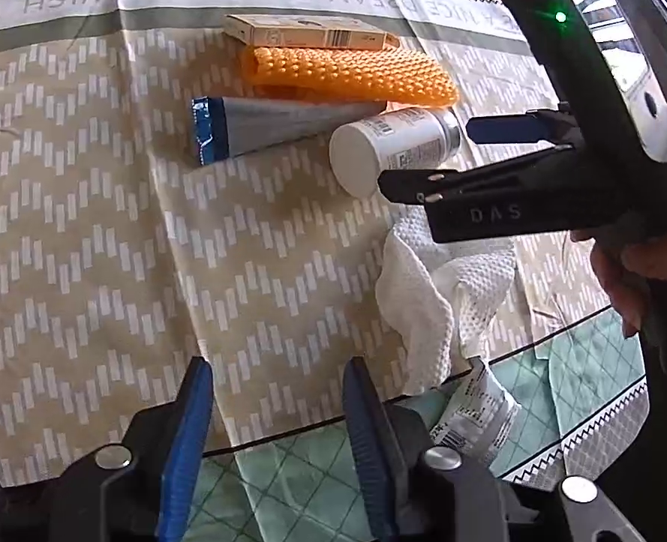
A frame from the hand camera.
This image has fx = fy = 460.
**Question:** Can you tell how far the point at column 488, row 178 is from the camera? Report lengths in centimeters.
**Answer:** 19.3 cm

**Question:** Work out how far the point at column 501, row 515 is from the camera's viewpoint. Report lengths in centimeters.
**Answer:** 6.6 cm

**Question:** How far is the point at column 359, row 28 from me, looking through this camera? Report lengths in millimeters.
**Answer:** 286 mm

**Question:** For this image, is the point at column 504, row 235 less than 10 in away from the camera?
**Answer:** Yes

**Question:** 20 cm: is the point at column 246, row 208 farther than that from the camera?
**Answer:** Yes

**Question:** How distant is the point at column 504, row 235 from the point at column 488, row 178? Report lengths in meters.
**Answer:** 0.029 m

